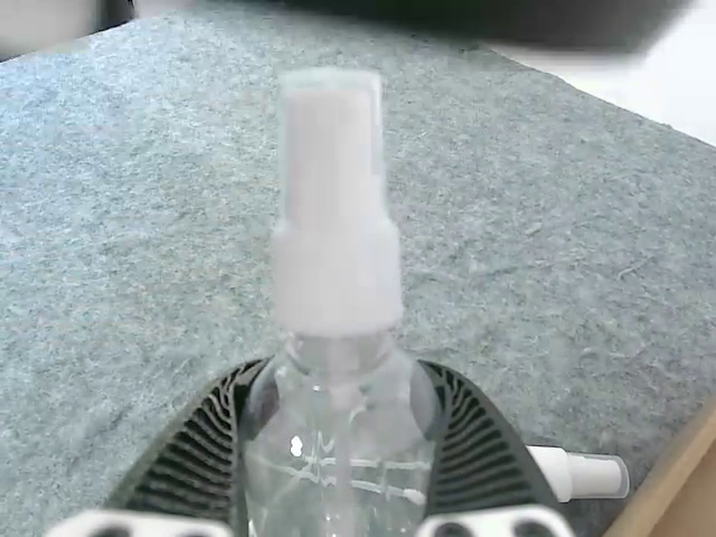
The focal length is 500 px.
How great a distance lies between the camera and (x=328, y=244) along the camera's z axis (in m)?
0.105

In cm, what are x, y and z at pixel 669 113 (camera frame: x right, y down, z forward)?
(28.4, -14.7, 47.6)

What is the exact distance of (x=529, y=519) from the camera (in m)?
0.076

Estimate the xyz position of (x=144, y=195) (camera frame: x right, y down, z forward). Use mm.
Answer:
(-155, -52, 353)

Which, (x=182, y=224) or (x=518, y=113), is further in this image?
(x=518, y=113)

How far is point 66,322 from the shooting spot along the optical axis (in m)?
0.281

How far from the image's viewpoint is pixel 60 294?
0.970 feet

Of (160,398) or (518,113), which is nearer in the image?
(160,398)

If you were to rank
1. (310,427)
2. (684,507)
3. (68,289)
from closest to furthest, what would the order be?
(310,427), (684,507), (68,289)

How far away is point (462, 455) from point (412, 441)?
1.3 centimetres

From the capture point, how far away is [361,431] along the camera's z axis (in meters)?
0.102

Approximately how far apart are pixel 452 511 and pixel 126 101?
0.442 m

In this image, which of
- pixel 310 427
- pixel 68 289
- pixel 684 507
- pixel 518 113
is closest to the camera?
pixel 310 427

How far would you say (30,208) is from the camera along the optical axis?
1.131ft

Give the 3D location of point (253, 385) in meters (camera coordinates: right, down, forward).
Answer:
(-0.025, 0.025, 0.111)

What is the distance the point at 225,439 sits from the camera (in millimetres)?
96

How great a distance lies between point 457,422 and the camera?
0.330 feet

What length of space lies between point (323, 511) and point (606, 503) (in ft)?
0.604

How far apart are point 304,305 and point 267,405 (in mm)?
22

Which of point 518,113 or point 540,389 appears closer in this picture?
point 540,389

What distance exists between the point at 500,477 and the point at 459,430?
0.045 feet

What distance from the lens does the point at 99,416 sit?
248 millimetres
